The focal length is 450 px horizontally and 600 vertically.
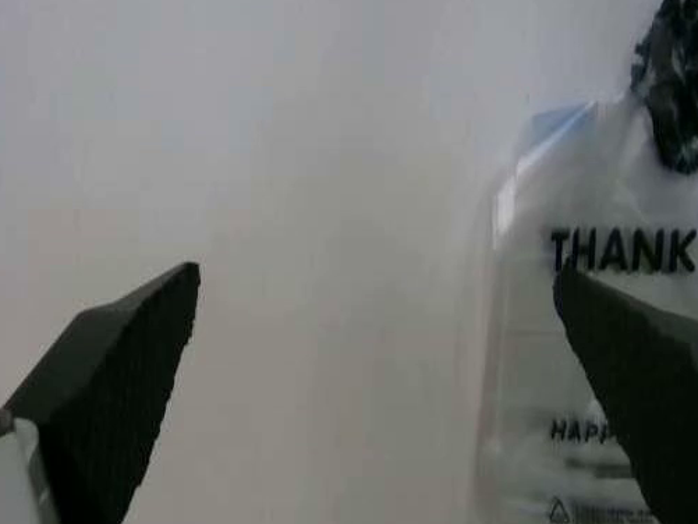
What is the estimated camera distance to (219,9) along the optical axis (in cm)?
46.5

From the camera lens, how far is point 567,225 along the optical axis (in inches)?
17.29

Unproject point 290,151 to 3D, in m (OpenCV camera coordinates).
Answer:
(-0.062, -0.088, 0.480)

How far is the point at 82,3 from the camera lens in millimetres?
475

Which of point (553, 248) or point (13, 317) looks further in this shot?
point (13, 317)

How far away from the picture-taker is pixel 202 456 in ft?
1.783

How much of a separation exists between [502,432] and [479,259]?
0.137m

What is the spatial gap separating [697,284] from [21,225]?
2.369ft

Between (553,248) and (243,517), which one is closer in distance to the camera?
(553,248)

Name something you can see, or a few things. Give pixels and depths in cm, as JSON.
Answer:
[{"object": "bag", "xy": [548, 361], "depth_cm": 45.7}]

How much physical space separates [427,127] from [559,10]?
0.146 m

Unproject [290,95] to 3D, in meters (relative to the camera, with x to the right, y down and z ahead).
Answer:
(-0.061, -0.130, 0.472)

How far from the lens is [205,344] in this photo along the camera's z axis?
1.710 feet

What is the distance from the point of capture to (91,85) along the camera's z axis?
48.7cm

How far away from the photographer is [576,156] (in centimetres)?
43.2

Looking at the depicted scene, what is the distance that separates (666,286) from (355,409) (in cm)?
32.5

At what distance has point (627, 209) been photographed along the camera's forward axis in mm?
434
